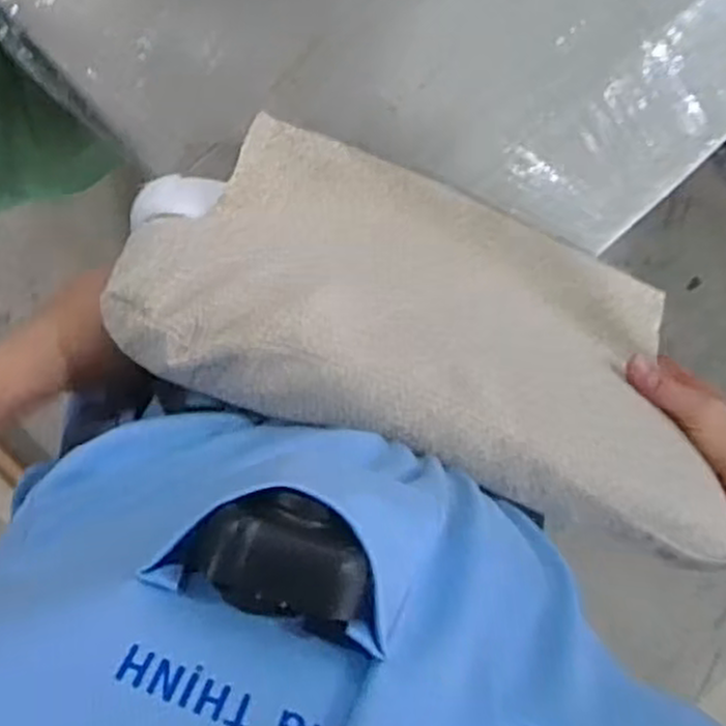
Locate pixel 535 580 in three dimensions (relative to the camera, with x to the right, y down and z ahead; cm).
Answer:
(7.8, 9.6, 37.0)

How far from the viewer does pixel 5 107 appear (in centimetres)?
70.3

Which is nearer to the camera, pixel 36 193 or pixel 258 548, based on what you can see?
pixel 258 548

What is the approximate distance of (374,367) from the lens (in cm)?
42.0

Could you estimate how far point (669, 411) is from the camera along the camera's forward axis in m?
0.59

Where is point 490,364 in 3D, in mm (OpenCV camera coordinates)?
(79, -1, 493)

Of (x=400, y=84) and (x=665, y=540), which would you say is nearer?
(x=665, y=540)

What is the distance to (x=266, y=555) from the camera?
0.23 metres

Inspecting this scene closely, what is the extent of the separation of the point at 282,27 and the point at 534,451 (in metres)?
0.36

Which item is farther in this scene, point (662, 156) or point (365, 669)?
point (662, 156)

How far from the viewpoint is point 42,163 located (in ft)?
2.67

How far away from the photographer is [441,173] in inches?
23.94

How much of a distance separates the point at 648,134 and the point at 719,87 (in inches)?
2.90

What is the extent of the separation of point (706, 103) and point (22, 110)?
2.000 feet

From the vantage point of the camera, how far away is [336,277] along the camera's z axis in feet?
1.56

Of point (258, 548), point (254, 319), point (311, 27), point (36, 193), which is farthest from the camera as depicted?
point (36, 193)

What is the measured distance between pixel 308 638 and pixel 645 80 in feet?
1.77

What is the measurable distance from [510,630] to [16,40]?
537 mm

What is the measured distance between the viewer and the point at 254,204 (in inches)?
21.28

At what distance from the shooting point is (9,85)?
688mm

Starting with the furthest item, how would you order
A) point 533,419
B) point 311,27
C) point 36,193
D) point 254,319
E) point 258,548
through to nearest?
point 36,193 > point 311,27 > point 533,419 > point 254,319 > point 258,548

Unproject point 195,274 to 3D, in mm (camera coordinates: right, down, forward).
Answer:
(-93, -49, 430)

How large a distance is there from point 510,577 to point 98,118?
0.45 m
